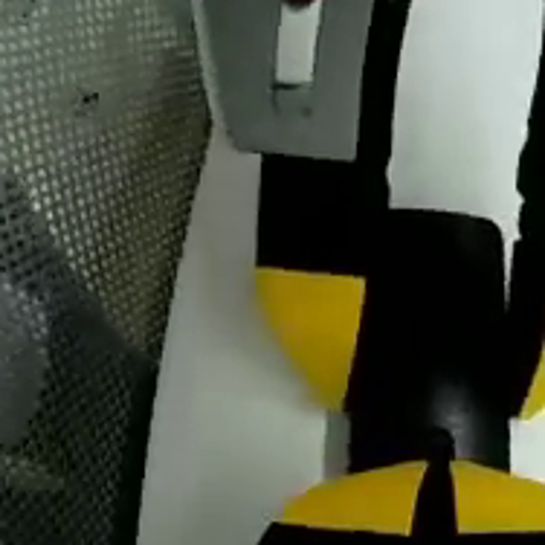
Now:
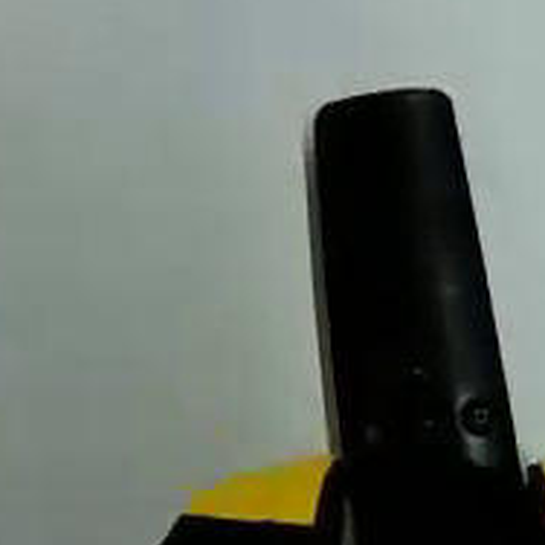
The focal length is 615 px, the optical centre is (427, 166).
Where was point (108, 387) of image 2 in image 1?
out of view
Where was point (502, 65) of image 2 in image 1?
out of view
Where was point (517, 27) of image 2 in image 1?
out of view
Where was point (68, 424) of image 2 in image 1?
out of view
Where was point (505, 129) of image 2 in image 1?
out of view
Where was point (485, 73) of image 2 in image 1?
out of view
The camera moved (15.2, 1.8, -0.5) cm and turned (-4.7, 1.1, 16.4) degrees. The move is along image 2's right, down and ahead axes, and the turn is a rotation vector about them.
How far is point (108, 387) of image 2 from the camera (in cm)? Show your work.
In image 1: out of view, so can't triangulate
Estimated depth ≈ 14.1 cm
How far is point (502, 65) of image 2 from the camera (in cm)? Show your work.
In image 1: out of view, so can't triangulate
Estimated depth ≈ 18.6 cm
